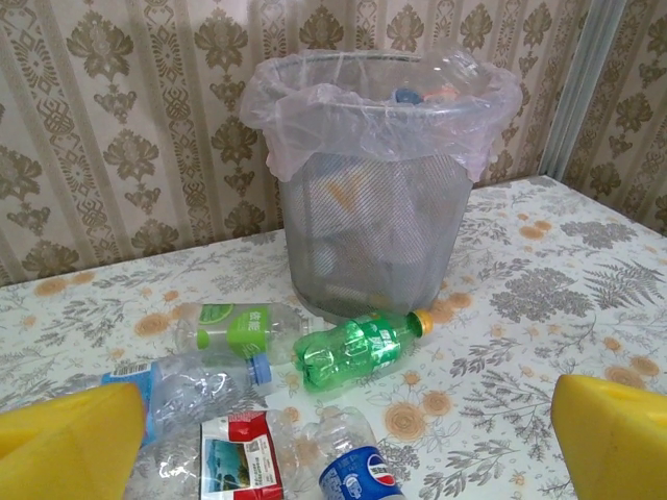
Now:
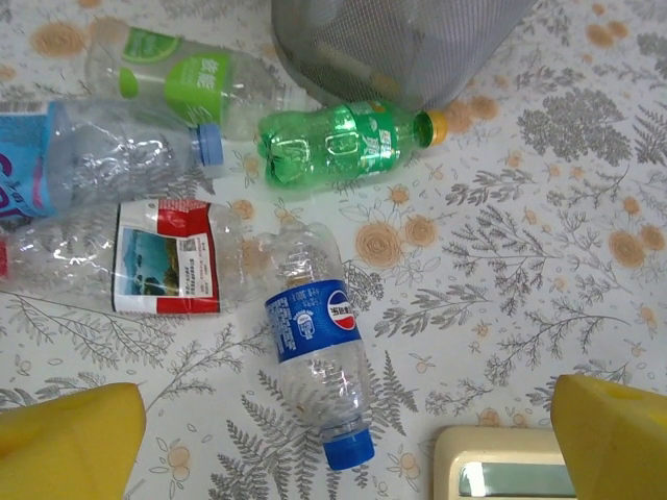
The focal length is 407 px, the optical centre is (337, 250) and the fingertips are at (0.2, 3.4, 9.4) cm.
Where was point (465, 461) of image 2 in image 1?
out of view
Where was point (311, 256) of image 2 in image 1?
[349, 437]
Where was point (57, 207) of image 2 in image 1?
[155, 435]
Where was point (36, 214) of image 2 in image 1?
[141, 443]
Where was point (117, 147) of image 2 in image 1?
[194, 385]
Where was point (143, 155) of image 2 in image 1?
[212, 388]
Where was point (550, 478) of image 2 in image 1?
out of view
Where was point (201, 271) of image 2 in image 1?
[265, 465]
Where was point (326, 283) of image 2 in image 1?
[363, 449]
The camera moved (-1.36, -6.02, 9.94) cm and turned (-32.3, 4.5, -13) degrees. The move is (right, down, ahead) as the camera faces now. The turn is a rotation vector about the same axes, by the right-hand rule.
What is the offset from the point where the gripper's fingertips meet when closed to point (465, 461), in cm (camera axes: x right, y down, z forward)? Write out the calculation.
Match in image 1: out of view, so can't triangulate
Depth by eye ~ 27.0 cm
Right of the camera ~ 8.6 cm
Down from the camera ~ 14.2 cm
From the fingertips = (right, down, depth) - fingertips = (8.6, 14.2, 27.0) - (0.2, 3.4, 9.4) = (8.4, 10.8, 17.6) cm
Would the fingertips close on that exact spot? no
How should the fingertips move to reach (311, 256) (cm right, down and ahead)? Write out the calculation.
Match in image 1: (349, 437)
Lens distortion: small
With the camera's turn undone = (349, 437) rotated by (32.3, -4.5, 13) degrees = (303, 192)
Shift in y = 192 - 256 = -64 px
Pixels from centre = 192 - 250 = -58 px
Depth = (focal length * move down - pixels from centre * move ahead) / shift = (407 * (-6.02) - (-58) * 9.94) / (-64) = (-2450.14 - (-576.52)) / (-64) = -1873.62 / (-64) = 29.3 cm
Right of the camera = (x - centre x) * depth / focal length = (311 - 337) * 29.3 / 407 = -1.9 cm
Down from the camera = (y - centre y) * depth / focal length = (256 - 250) * 29.3 / 407 = 0.4 cm
From the fingertips = (right, down, depth) - fingertips = (-1.9, 0.4, 29.3) - (0.2, 3.4, 9.4) = (-2.1, -3.0, 19.9) cm
Would the fingertips close on that exact spot? no
